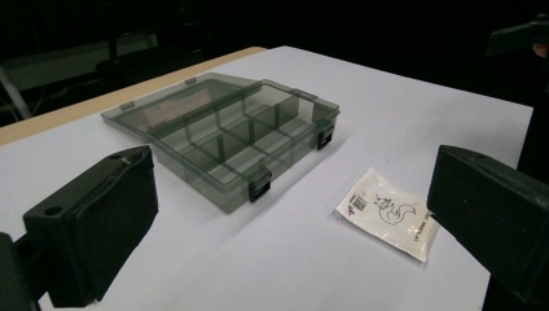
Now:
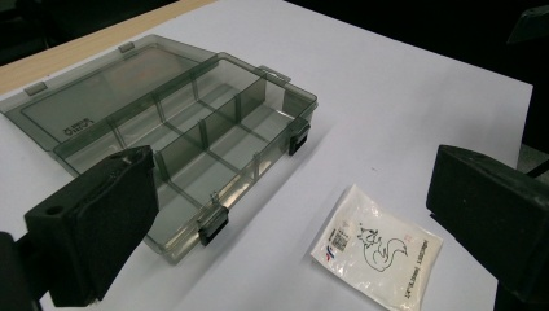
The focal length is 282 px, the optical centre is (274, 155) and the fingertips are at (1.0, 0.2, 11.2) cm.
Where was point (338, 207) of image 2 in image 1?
[357, 181]
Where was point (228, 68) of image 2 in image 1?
[269, 92]
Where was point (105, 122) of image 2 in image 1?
[180, 119]
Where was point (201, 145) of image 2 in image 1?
[248, 142]
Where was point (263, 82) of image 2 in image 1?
[296, 99]
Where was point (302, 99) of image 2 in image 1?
[327, 109]
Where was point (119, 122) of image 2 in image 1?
[190, 121]
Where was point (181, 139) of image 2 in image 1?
[233, 138]
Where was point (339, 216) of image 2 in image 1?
[359, 187]
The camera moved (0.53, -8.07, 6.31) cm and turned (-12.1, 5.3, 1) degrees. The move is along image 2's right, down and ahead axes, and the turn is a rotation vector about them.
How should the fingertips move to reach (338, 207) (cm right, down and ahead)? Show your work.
Match in image 1: (357, 181)
Lens distortion: small
With the camera's turn undone = (357, 181) rotated by (12.1, -5.3, -1) degrees = (329, 120)
Shift in y = 120 - 207 = -87 px
Pixels from centre = 120 - 155 = -35 px
Depth = (focal length * move down - pixels from centre * move ahead) / shift = (282 * (-8.07) - (-35) * 6.31) / (-87) = (-2275.74 - (-220.85)) / (-87) = -2054.89 / (-87) = 23.6 cm
Right of the camera = (x - centre x) * depth / focal length = (338 - 274) * 23.6 / 282 = 5.4 cm
Down from the camera = (y - centre y) * depth / focal length = (207 - 155) * 23.6 / 282 = 4.4 cm
From the fingertips = (right, down, depth) - fingertips = (5.4, 4.4, 23.6) - (1.0, 0.2, 11.2) = (4.4, 4.2, 12.4) cm
Between the fingers? no
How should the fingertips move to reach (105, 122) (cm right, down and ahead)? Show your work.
Match in image 1: (180, 119)
Lens distortion: small
With the camera's turn undone = (180, 119) rotated by (12.1, -5.3, -1) degrees = (143, 55)
Shift in y = 55 - 122 = -67 px
Pixels from centre = 55 - 155 = -100 px
Depth = (focal length * move down - pixels from centre * move ahead) / shift = (282 * (-8.07) - (-100) * 6.31) / (-67) = (-2275.74 - (-631)) / (-67) = -1644.74 / (-67) = 24.5 cm
Right of the camera: about -14.8 cm
Down from the camera: about -2.9 cm
From the fingertips = (right, down, depth) - fingertips = (-14.8, -2.9, 24.5) - (1.0, 0.2, 11.2) = (-15.8, -3.1, 13.3) cm
Between the fingers? no
